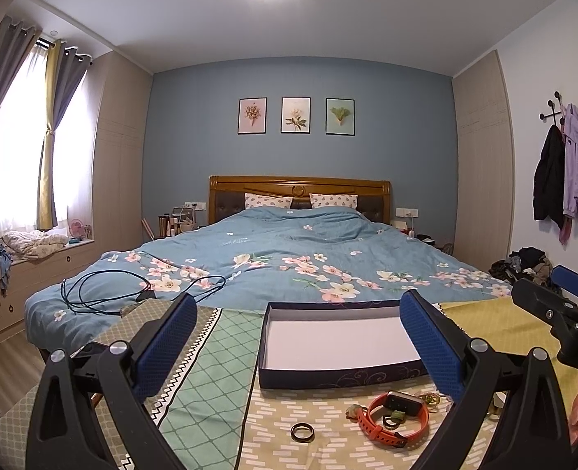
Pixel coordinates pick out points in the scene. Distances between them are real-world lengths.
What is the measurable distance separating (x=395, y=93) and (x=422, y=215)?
4.435ft

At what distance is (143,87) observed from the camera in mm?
2239

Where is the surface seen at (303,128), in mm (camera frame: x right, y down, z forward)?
(142, -1066, 2379)

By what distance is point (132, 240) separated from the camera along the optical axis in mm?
2495

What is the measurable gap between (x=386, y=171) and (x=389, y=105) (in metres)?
0.72

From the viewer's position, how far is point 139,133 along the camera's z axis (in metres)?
2.39

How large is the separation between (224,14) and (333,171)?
6.035ft

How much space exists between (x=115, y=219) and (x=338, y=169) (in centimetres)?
235.9

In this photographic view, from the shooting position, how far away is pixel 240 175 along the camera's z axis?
2.50 m

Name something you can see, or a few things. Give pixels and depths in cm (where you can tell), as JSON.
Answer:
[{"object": "dark ring", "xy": [302, 432]}, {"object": "shallow dark-blue cardboard box", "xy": [336, 376], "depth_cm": 25.4}]

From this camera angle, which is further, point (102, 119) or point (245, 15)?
point (102, 119)

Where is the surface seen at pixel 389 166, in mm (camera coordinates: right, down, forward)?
(1026, -686, 2369)

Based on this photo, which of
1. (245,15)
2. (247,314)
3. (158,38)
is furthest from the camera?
(158,38)

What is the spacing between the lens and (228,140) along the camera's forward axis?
245.3 centimetres

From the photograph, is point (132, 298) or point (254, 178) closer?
point (132, 298)

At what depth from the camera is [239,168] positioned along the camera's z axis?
2.49 meters

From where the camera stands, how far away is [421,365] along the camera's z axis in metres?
0.25

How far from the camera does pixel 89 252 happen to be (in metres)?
1.81
